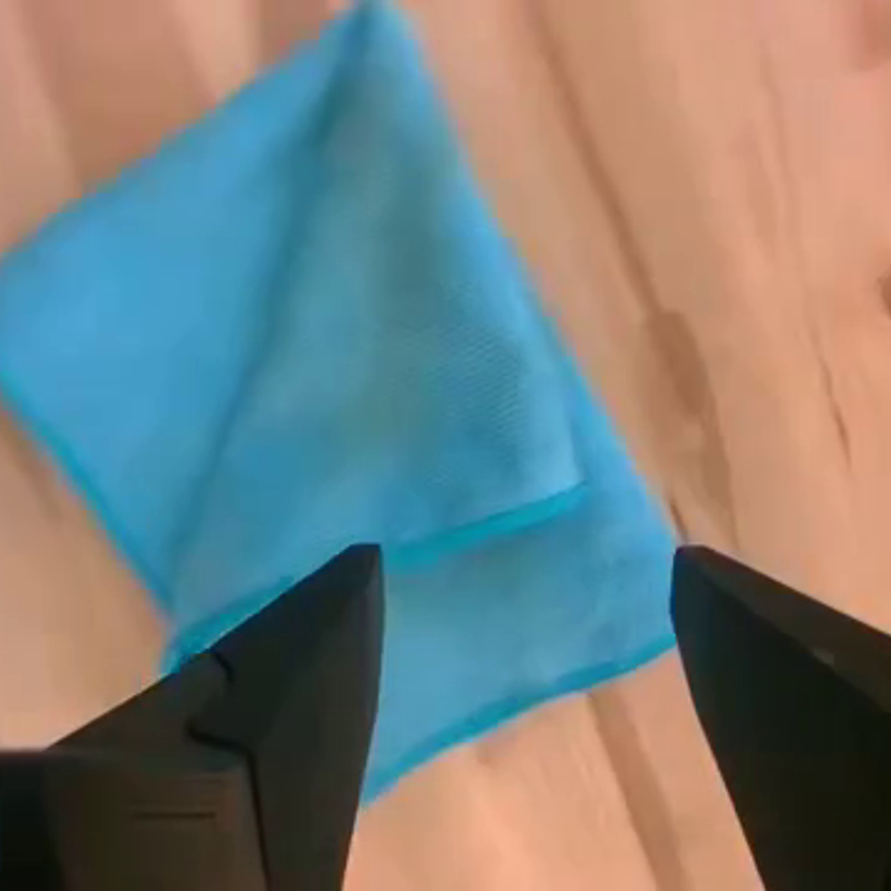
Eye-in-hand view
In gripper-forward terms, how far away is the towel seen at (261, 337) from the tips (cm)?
13 cm
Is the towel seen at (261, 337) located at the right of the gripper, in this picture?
no
